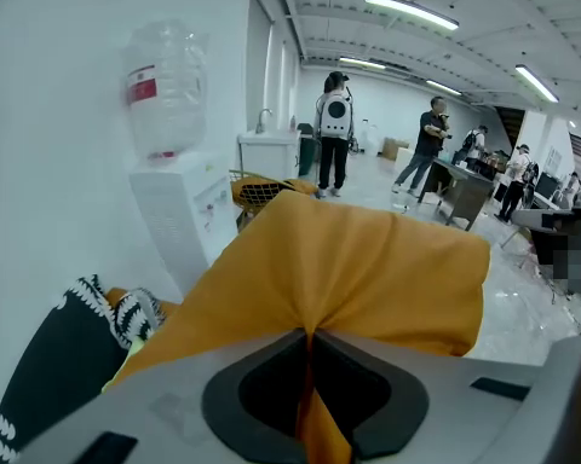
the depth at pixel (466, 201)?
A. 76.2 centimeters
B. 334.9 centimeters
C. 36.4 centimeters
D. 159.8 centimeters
D.
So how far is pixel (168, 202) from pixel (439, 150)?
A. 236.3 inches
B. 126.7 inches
B.
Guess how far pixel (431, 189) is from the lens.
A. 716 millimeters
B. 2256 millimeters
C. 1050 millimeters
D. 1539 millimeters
B.
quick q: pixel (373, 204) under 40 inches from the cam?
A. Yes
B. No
B.
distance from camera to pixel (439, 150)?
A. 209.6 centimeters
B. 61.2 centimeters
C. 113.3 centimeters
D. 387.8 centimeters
A.
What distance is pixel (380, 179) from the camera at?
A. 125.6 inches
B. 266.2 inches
A.
